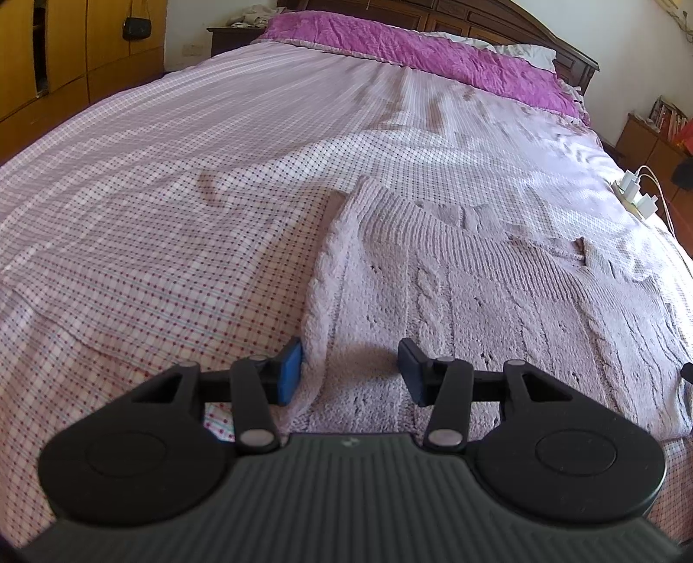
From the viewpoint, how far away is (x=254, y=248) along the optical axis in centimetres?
23.2

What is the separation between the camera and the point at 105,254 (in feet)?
0.648

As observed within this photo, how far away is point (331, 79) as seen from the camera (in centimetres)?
75.7

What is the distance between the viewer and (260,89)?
577mm

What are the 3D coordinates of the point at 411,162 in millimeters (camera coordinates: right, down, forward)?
(82, -139, 413)

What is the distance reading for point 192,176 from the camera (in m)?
0.289

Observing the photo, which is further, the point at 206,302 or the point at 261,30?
the point at 261,30

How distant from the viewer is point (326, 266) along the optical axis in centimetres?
20.7

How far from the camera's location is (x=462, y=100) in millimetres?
890

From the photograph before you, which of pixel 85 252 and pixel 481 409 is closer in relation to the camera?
pixel 481 409

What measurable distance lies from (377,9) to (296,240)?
1943 millimetres

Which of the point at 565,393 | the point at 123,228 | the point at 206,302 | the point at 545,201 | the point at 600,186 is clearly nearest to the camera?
the point at 565,393

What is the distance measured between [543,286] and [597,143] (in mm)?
1630

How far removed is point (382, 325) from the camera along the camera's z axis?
0.190m

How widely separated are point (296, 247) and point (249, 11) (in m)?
2.153

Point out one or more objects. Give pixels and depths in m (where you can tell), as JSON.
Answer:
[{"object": "magenta quilt", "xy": [425, 56], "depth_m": 1.186}, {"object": "checked bedsheet", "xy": [173, 242], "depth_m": 0.222}, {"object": "pale pink cable-knit sweater", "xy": [476, 295]}]

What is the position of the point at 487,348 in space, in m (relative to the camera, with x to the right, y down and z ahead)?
(0.090, 0.054, 0.193)

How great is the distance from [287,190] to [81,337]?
0.224m
